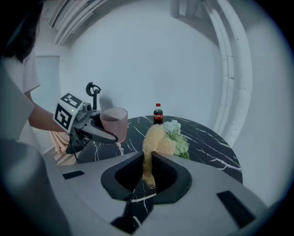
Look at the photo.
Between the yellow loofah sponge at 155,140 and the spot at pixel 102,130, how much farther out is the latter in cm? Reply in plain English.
4.7 cm.
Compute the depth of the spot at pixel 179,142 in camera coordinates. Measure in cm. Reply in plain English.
Estimated at 22.0 cm.
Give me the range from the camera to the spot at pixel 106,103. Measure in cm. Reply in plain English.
Approximately 104.5 cm.
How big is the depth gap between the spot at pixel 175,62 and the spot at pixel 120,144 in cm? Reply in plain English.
Roughly 27.7 cm farther from the camera.
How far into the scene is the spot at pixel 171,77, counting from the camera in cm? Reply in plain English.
Approximately 67.9 cm.
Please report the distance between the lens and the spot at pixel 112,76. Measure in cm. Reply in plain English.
It's about 85.7 cm away.
